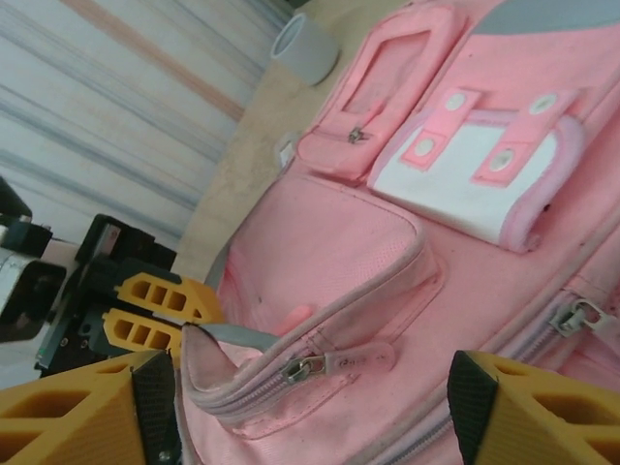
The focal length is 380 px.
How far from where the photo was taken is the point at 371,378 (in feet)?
0.575

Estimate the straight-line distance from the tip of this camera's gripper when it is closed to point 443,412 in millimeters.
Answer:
85

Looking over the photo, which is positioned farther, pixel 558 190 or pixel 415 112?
pixel 415 112

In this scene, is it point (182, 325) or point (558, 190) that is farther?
point (182, 325)

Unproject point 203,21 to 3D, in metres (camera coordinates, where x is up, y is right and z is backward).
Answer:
(0.431, -0.222, -0.772)

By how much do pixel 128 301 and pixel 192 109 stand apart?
2.124 feet

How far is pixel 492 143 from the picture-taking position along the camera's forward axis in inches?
7.80

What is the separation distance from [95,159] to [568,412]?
79.8cm

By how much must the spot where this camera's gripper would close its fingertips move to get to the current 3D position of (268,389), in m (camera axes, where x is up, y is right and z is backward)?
(-0.031, -0.019, -0.065)

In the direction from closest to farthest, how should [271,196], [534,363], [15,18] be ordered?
[534,363] < [271,196] < [15,18]

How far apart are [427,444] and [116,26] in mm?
821

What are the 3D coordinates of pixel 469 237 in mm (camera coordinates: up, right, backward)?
(-3, 79, -190)

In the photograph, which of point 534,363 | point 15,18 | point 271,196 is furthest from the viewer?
point 15,18

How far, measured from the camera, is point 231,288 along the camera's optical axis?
0.303 meters

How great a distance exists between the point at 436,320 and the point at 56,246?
0.227 metres

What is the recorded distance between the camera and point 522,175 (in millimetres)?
178

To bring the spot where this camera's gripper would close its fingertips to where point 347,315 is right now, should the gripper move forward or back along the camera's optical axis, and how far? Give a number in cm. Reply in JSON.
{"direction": "forward", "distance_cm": 7.0}

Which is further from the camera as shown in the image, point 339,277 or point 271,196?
point 271,196

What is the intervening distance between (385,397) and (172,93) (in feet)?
2.478

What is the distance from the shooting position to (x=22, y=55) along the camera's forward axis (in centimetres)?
62.8

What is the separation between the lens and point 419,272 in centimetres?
17.9

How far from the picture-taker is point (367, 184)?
0.261m

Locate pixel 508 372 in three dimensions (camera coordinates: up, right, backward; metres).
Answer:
(-0.030, 0.042, -0.080)

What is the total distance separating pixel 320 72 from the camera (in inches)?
21.93

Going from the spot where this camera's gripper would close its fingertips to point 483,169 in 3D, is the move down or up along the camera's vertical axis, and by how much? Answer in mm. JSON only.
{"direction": "up", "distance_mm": 68}

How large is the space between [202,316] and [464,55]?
23.3 centimetres

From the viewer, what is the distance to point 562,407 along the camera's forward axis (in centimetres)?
7.2
